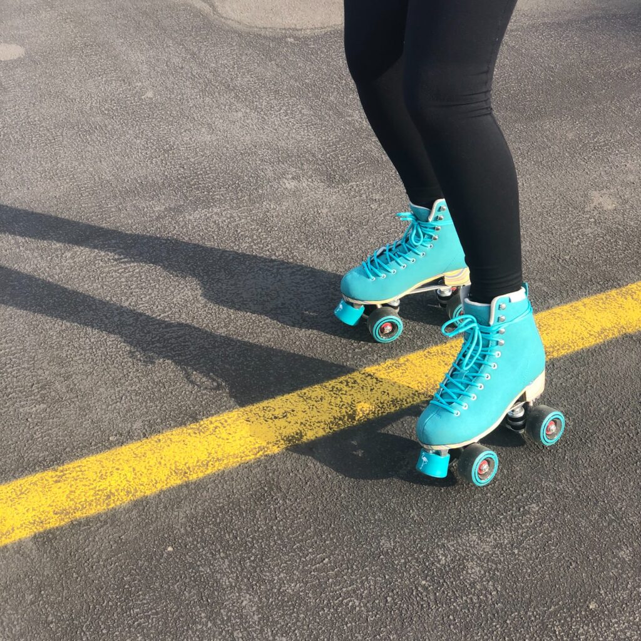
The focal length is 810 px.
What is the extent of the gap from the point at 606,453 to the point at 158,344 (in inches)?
58.9

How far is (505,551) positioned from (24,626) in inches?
46.8

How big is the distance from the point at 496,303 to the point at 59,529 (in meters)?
1.32

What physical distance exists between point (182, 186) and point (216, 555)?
2111mm

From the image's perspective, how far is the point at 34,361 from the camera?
2.76 meters

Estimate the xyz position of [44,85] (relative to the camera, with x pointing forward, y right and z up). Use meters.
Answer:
(4.62, -1.57, 1.34)

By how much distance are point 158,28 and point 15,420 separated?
11.5 feet

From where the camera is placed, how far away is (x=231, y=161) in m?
3.93

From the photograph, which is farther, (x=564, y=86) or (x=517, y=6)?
(x=517, y=6)

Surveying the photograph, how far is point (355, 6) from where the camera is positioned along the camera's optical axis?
7.70 ft

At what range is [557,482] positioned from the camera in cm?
226

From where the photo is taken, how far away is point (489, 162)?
2.09 metres

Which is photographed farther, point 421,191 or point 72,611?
point 421,191

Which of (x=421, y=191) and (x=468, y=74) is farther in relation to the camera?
(x=421, y=191)

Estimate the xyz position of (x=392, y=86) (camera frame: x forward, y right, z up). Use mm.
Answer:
(2490, 221, 718)

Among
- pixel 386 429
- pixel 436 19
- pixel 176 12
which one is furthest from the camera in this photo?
pixel 176 12

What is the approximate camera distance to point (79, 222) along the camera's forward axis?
11.5 feet

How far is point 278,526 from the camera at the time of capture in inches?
84.7

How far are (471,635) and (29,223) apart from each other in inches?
100

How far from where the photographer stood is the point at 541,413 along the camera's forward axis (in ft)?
7.63

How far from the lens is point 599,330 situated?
9.39 feet

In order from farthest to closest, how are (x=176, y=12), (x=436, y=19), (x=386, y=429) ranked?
(x=176, y=12) → (x=386, y=429) → (x=436, y=19)

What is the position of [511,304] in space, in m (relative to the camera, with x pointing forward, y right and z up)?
(2.24, 0.53, 0.04)
